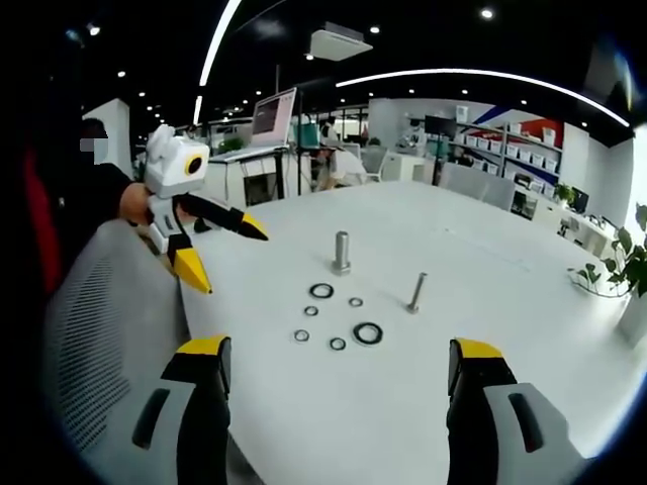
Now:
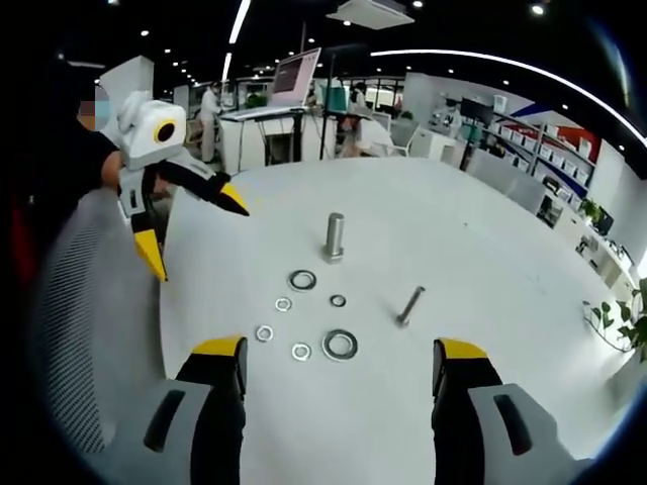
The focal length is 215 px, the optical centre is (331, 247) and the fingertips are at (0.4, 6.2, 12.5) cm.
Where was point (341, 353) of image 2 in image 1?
[371, 340]
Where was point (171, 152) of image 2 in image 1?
[195, 185]
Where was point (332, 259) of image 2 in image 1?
[342, 271]
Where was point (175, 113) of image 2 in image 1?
[201, 148]
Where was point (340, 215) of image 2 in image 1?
[345, 233]
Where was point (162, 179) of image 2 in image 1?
[183, 210]
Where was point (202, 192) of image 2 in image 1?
[224, 222]
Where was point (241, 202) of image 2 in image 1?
[261, 229]
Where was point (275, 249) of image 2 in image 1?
[291, 269]
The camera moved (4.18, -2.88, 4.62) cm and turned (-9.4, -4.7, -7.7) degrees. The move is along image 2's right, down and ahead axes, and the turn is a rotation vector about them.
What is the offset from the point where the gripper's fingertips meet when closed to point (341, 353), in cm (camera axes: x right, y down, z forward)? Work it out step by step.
Match in image 1: (371, 340)
Lens distortion: small
With the camera's turn undone = (371, 340) rotated by (9.4, 4.7, 7.7) degrees = (377, 307)
Disparity in y = 307 - 353 = -46 px
Pixels from centre = 307 - 247 = 60 px
Depth = (focal length * move down - pixels from centre * move ahead) / disparity = (215 * (-2.88) - 60 * 4.62) / (-46) = (-619.2 - 277.2) / (-46) = -896.4 / (-46) = 19.5 cm
Right of the camera ≈ 1.1 cm
Down from the camera ≈ 10.6 cm
From the fingertips = (right, down, depth) - fingertips = (1.1, 10.6, 19.5) - (0.4, 6.2, 12.5) = (0.7, 4.4, 7.0) cm
Between the fingers? no
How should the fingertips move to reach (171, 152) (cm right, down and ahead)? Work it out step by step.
Match in image 1: (195, 185)
Lens distortion: too large to triangulate
Estimated depth ≈ 17.3 cm
Right of the camera ≈ -17.9 cm
Down from the camera ≈ -10.7 cm
From the fingertips = (right, down, depth) - fingertips = (-17.9, -10.7, 17.3) - (0.4, 6.2, 12.5) = (-18.3, -16.9, 4.8) cm
Between the fingers? no
